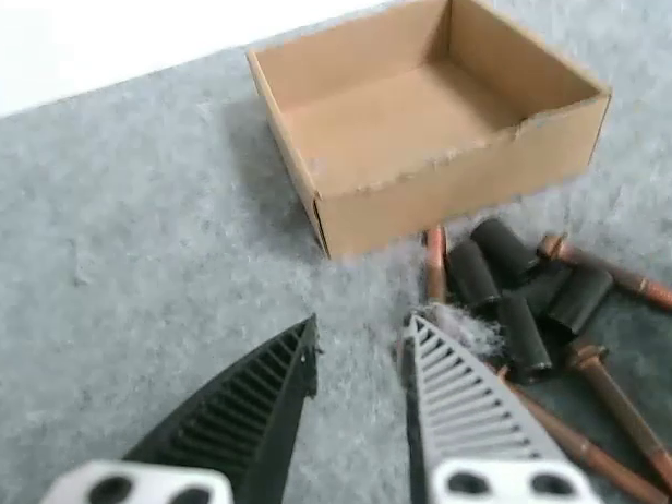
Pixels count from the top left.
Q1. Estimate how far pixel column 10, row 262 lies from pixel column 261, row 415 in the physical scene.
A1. It's about 0.275 m.

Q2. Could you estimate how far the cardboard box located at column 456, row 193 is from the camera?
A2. It's 0.244 m away.

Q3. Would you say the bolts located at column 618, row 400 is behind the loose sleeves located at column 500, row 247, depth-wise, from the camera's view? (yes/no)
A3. no

